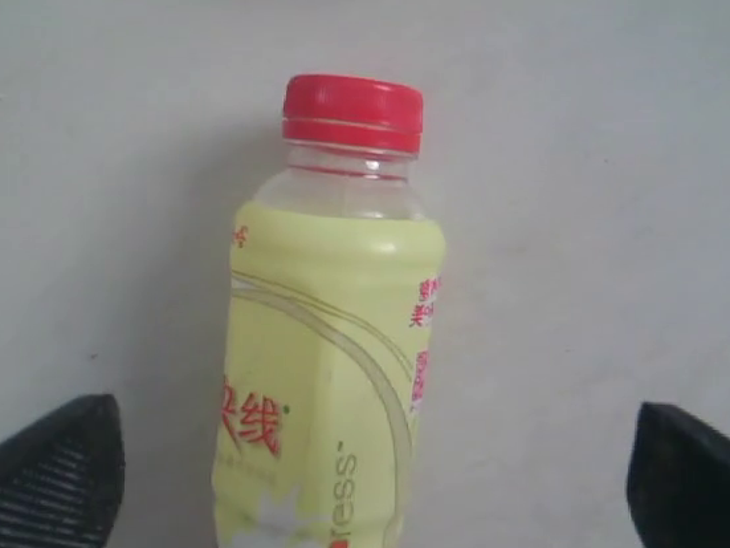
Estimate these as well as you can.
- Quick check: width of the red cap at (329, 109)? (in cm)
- 1.7 cm.
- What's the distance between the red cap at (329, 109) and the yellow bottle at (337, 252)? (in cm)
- 3.9 cm.
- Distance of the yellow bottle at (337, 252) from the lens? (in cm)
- 16.6 cm.
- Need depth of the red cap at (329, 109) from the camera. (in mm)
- 173 mm.
